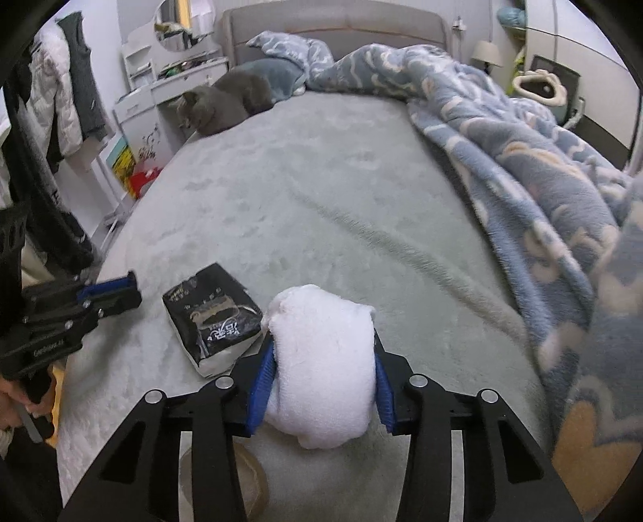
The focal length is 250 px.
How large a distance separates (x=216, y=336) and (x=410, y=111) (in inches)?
23.91

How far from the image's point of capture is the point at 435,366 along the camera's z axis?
5.16 inches

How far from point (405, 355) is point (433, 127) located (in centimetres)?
36.2

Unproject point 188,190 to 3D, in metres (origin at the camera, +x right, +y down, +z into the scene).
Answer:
(-0.187, -0.114, 0.300)

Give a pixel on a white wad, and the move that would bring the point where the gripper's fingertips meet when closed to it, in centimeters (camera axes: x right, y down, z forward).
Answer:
(321, 361), offset (-0.1, -0.2, -4.1)

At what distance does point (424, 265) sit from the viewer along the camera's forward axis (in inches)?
7.07

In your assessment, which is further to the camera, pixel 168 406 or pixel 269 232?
pixel 269 232

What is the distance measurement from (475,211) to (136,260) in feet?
1.23

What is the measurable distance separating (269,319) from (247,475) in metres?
0.08

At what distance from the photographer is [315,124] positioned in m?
0.43

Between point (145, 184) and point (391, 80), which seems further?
point (145, 184)

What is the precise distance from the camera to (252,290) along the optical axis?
0.18 m

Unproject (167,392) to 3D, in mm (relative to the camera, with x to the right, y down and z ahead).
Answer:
(-102, 81, 126)

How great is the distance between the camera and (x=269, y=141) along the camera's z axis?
38.3 centimetres

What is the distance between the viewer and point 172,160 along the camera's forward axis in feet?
1.41

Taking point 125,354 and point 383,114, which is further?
point 383,114

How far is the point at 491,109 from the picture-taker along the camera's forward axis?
286 millimetres

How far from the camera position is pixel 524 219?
0.499 feet
